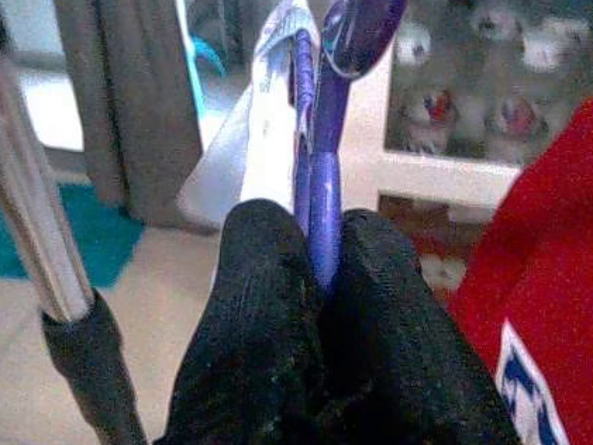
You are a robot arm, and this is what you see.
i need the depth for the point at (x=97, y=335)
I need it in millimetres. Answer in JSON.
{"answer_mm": 246}
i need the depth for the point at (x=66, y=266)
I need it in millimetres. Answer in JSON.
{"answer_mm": 225}
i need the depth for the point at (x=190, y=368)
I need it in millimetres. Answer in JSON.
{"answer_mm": 63}
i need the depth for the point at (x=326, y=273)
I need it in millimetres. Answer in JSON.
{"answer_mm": 82}
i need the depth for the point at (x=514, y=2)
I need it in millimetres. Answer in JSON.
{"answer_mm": 740}
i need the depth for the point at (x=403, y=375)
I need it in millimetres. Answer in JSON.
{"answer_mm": 63}
